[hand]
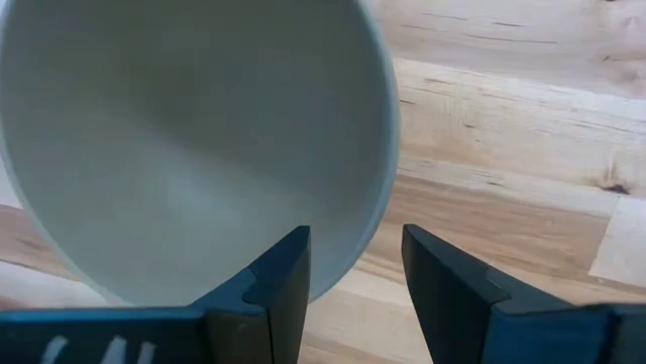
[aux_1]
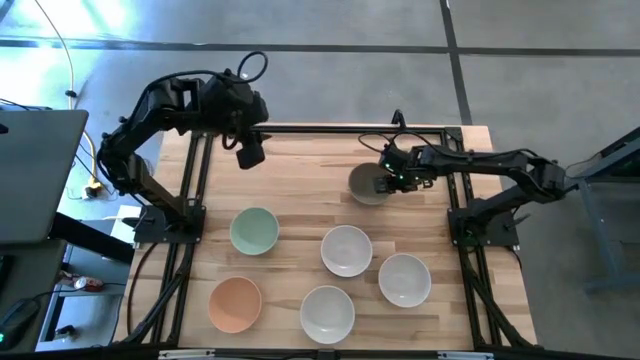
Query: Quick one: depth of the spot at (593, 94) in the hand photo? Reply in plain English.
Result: Along the camera's viewing axis, the spot at (593, 94) in the hand photo is 15.6 cm out.
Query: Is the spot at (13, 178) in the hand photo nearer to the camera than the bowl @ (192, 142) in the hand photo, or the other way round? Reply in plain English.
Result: Between the bowl @ (192, 142) in the hand photo and the spot at (13, 178) in the hand photo, the one closer to the camera is the spot at (13, 178) in the hand photo.
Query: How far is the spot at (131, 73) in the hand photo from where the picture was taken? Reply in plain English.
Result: In camera coordinates, the spot at (131, 73) in the hand photo has a depth of 15.5 cm.
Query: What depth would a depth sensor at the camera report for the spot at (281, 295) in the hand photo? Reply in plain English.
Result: Along the camera's viewing axis, the spot at (281, 295) in the hand photo is 6.5 cm out.
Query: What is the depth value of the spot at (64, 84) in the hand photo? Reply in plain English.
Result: Looking through the camera, the spot at (64, 84) in the hand photo is about 13.7 cm away.
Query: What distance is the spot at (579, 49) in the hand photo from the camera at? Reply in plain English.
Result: In camera coordinates, the spot at (579, 49) in the hand photo has a depth of 15.3 cm.
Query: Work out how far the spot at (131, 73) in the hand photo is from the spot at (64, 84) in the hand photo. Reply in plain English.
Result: distance from the spot at (131, 73) in the hand photo to the spot at (64, 84) in the hand photo is roughly 2.7 cm
